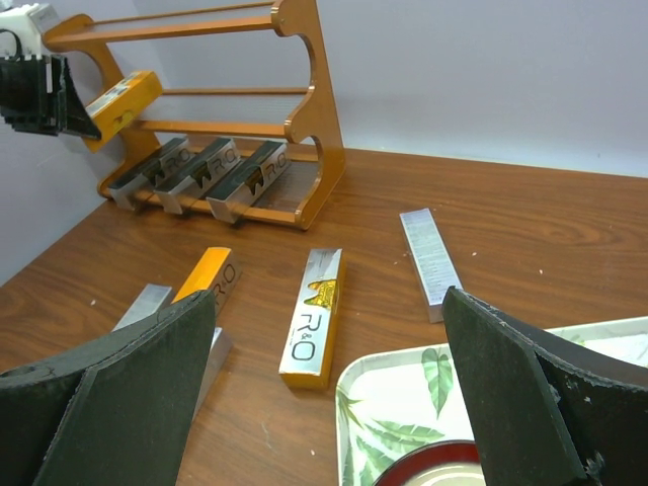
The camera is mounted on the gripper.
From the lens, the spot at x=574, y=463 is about 7 cm away.
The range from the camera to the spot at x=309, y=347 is 45 cm.
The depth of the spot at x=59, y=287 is 67 cm.
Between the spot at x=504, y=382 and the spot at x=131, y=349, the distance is 9 cm.
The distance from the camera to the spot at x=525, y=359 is 9 cm.
